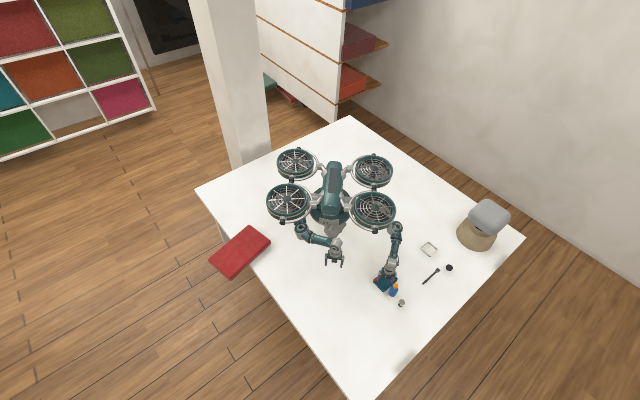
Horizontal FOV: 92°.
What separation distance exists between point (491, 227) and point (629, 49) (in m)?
1.701

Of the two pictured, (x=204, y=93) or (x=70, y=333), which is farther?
(x=204, y=93)

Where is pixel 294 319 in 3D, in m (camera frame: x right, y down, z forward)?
(-0.153, 0.717, 1.853)

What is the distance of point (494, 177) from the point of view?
11.601 feet

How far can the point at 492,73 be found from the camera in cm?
302.3

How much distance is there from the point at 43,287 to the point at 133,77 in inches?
99.81

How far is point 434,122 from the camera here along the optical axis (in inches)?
150.45

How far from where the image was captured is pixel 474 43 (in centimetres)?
302.2

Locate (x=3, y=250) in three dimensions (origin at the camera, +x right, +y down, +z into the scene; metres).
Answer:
(-3.032, 0.484, 2.957)

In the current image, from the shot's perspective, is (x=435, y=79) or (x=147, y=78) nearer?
(x=435, y=79)

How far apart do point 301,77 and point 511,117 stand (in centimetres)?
242.6

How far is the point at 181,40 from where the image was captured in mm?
4960

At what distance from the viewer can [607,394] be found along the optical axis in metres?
2.332

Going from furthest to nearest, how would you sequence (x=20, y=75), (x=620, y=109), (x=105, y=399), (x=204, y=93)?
(x=204, y=93), (x=20, y=75), (x=620, y=109), (x=105, y=399)

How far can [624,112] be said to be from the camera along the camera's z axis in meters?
2.401

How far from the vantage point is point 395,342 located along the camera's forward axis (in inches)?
70.31

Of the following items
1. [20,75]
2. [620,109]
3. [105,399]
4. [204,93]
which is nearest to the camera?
[105,399]

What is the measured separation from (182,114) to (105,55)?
110.8 centimetres

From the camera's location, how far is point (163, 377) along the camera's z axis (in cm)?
231.5

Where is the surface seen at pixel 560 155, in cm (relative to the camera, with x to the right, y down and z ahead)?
(225.7, -41.8, 289.5)

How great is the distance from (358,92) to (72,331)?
3702mm

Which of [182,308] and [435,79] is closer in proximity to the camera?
[182,308]

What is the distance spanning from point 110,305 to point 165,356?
714 millimetres
